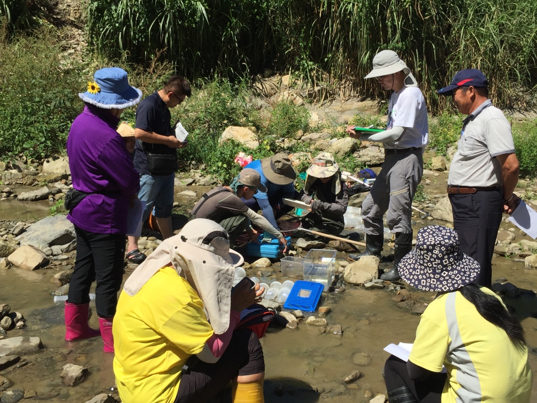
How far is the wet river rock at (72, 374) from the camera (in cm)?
315.6
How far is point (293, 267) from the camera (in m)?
4.895
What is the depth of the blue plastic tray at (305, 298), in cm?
430.1
